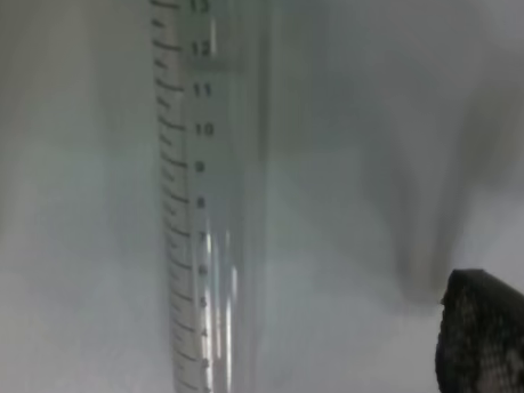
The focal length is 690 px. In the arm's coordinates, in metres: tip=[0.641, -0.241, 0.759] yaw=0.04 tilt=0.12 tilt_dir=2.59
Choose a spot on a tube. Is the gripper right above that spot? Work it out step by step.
Tube: pixel (206, 166)
Where the gripper would land: (194, 245)
Offset right in the image: about 0.002 m
Offset up in the image: about 0.018 m
Image right, in the arm's axes = (cos(yaw), sin(yaw)) = (cos(0.04), sin(0.04)) = (0.999, 0.040)
Image up, in the arm's axes = (-sin(yaw), cos(yaw)) = (-0.040, 0.999)
Move = offset right * image right + offset up * image up = 0.002 * (0.999, 0.040) + 0.018 * (-0.040, 0.999) = (0.001, 0.018) m
New position = tip + move = (0.641, -0.241) + (0.001, 0.018) = (0.642, -0.223) m
Length of the move = sqrt(0.001^2 + 0.018^2) = 0.018 m
Lined up (within 0.02 m)? 0.018 < 0.02, so yes
